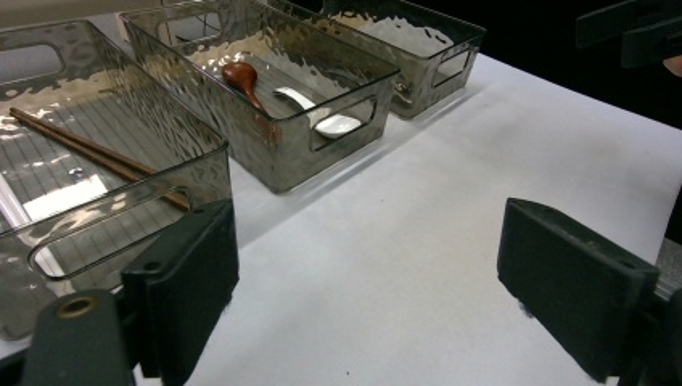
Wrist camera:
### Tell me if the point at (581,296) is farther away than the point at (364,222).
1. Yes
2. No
2

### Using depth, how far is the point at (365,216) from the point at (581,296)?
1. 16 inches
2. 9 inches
2

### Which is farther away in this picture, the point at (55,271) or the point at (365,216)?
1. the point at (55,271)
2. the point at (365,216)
2

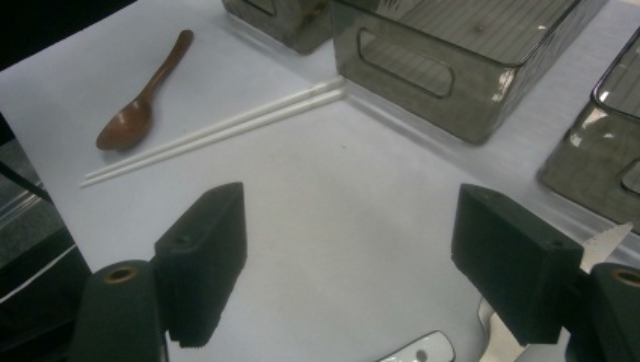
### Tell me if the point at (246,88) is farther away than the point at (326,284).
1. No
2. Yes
2

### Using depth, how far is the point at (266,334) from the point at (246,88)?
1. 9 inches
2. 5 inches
1

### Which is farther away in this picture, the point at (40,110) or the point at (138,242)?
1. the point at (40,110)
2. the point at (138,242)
1

